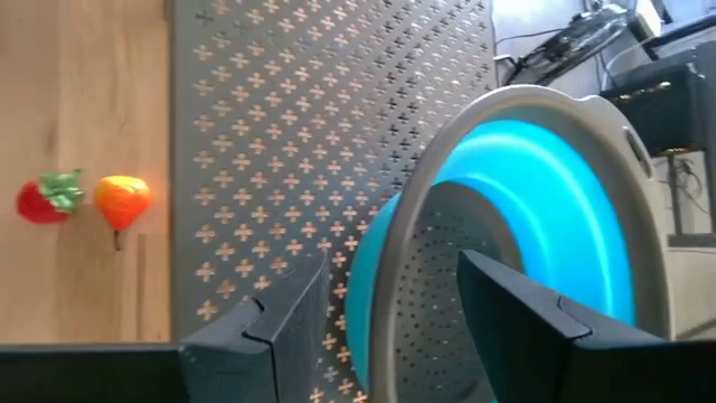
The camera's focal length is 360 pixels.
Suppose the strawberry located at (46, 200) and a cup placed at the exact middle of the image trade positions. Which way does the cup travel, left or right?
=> Left
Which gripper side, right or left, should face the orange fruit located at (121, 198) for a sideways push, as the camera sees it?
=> Left
